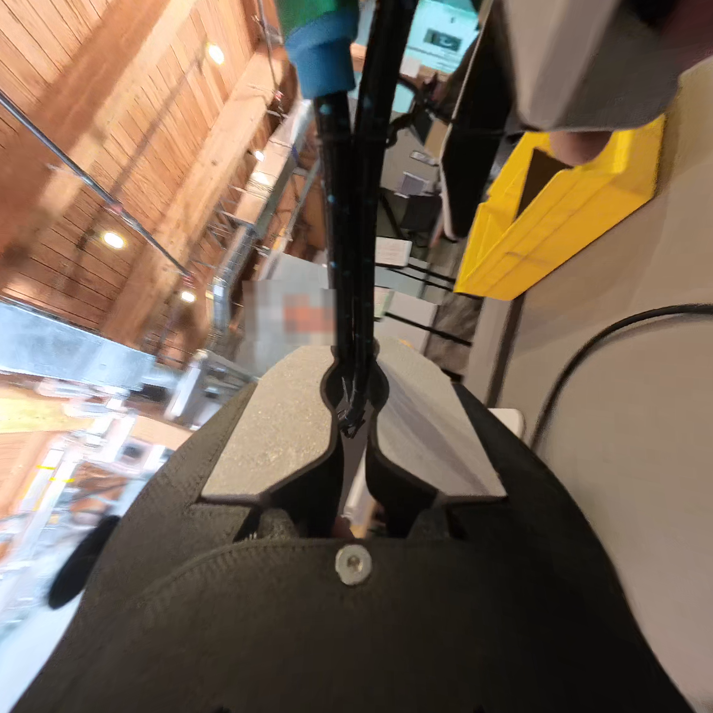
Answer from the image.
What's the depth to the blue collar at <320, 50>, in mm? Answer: Around 51 mm.
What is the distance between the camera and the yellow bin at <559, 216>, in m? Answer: Around 0.353 m.
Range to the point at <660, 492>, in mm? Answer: Around 213 mm.
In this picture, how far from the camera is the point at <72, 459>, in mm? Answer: Around 2338 mm.
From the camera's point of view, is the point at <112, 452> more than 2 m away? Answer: Yes.
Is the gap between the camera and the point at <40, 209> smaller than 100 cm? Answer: No.
